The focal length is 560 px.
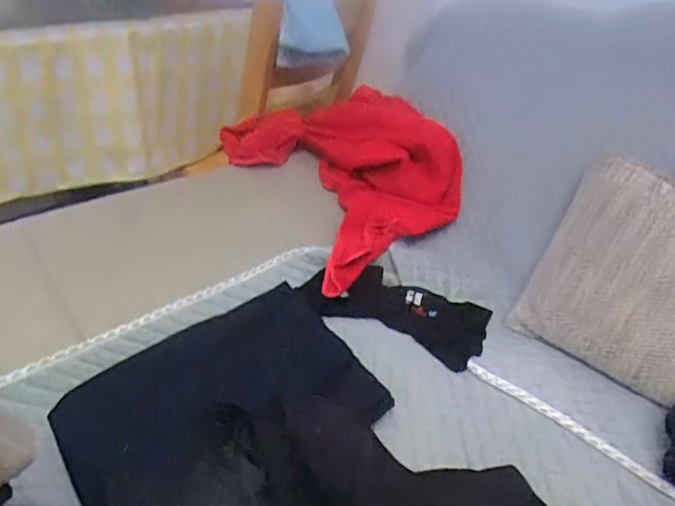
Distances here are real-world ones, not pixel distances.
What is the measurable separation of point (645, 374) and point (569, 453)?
17.6 cm

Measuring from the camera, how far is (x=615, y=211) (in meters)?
0.84

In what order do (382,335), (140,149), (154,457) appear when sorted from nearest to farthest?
(154,457)
(382,335)
(140,149)

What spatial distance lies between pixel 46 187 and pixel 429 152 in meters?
0.81

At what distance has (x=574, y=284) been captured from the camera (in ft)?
2.79

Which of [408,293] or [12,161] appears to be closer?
[408,293]

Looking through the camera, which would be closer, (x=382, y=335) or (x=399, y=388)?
(x=399, y=388)

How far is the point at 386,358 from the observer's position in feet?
2.64

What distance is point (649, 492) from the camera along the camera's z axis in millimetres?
657

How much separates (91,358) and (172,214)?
0.58m

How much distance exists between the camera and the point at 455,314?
0.92m

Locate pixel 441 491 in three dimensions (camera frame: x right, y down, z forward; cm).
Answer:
(11.2, 25.6, 59.8)

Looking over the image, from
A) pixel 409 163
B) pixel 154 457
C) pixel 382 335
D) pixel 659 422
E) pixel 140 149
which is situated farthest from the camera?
pixel 140 149

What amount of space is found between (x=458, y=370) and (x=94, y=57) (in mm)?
937

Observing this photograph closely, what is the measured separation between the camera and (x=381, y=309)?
925 mm

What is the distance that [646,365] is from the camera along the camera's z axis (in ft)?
2.53

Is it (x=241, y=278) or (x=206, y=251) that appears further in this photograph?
(x=206, y=251)

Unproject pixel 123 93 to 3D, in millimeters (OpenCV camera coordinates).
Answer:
(-469, -349, 1221)

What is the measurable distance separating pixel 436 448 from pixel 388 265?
36.3 centimetres

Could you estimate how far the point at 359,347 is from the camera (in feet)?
2.62

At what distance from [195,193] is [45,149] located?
0.31 m

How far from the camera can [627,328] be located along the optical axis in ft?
2.60

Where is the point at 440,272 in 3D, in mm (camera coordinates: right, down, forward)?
(184, 34, 997)
